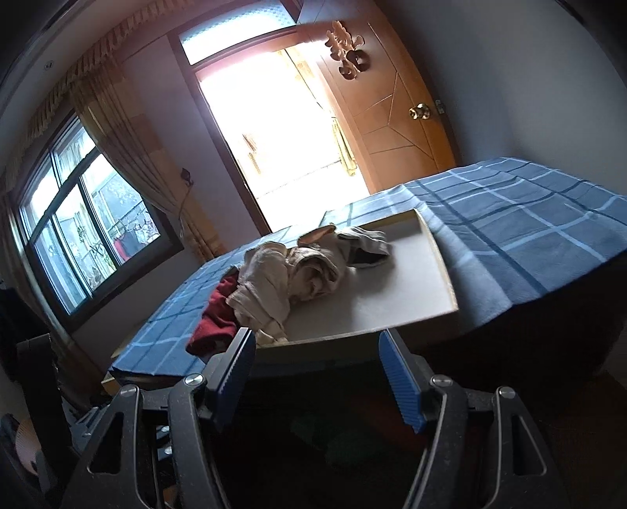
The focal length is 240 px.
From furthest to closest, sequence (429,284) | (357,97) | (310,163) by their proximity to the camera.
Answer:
(310,163) > (357,97) > (429,284)

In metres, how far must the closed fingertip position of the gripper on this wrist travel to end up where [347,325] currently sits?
0.121

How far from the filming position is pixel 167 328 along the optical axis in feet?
1.525

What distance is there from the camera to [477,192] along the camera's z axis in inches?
15.55

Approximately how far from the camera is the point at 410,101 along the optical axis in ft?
2.399

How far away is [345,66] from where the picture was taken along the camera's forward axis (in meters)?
0.894

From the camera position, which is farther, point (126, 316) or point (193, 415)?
point (126, 316)

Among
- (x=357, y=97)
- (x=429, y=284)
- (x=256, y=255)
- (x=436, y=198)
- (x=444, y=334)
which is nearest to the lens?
(x=444, y=334)

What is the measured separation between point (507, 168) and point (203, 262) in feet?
4.944

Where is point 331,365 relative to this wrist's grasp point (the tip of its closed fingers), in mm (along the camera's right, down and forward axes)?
(13, 52, 81)

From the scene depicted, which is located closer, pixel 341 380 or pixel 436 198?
pixel 341 380

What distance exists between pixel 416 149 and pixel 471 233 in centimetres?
80.3

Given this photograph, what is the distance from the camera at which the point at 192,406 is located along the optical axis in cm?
6.0

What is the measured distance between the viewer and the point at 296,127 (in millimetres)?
2366

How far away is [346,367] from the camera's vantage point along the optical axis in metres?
0.204

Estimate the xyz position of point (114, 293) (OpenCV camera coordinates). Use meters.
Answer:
(-1.617, 0.187, 1.419)

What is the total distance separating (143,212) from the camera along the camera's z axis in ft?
4.606

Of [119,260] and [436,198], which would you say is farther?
[119,260]

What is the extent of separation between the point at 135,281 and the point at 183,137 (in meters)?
1.092

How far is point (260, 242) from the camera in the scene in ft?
2.516

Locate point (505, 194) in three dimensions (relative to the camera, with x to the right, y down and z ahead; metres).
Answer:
(0.352, -0.139, 0.327)

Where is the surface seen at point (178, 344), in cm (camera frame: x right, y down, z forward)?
(-25.1, 13.6, 37.1)

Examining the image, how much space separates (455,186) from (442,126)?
1.357 feet

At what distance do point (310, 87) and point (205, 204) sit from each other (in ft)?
6.925

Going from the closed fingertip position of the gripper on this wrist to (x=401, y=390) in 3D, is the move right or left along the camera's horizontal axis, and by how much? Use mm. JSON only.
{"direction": "right", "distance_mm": 32}

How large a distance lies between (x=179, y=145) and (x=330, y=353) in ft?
5.126

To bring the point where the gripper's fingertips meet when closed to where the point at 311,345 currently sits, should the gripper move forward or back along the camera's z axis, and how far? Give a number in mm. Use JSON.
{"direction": "forward", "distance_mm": 78}
